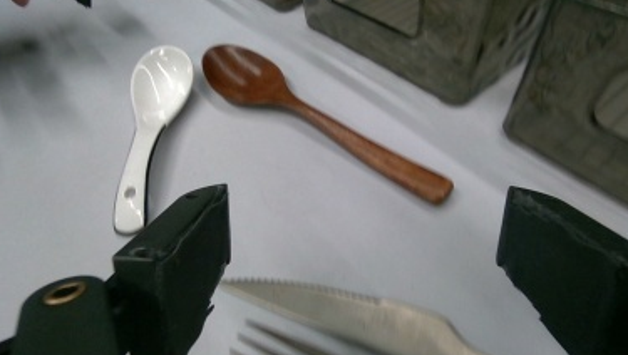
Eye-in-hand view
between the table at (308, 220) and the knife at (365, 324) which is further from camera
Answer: table
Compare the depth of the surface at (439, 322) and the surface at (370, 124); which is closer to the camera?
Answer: surface at (439, 322)
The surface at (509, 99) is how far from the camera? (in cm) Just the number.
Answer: 20.8
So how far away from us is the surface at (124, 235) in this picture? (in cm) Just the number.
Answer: 18.6
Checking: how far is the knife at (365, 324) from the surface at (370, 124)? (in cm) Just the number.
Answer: 11.2
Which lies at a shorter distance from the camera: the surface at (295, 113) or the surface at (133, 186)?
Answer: surface at (133, 186)
